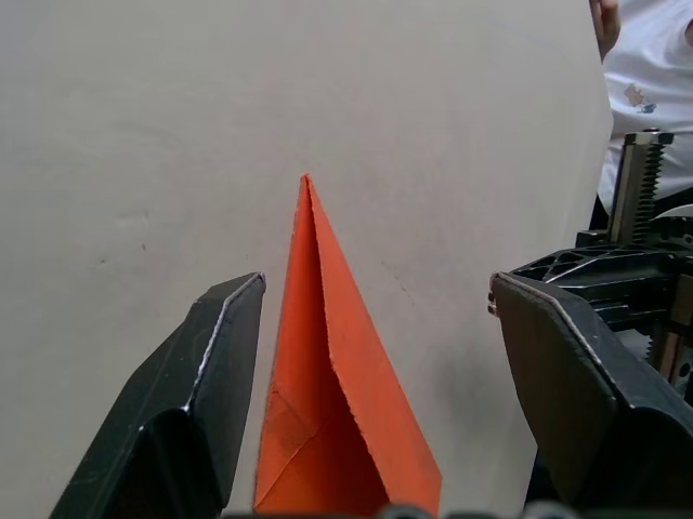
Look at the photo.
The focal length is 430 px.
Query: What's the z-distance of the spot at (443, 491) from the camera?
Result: 17.0 cm
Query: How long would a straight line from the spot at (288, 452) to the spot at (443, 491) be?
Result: 9.0 cm
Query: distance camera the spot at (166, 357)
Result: 6.5 cm
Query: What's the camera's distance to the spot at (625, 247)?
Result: 17.2 cm
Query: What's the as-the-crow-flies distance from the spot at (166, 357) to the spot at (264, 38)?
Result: 10.1 cm
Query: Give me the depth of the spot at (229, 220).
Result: 11.3 cm
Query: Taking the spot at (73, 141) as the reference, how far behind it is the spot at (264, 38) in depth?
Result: 3.9 cm
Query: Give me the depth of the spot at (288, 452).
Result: 11.3 cm
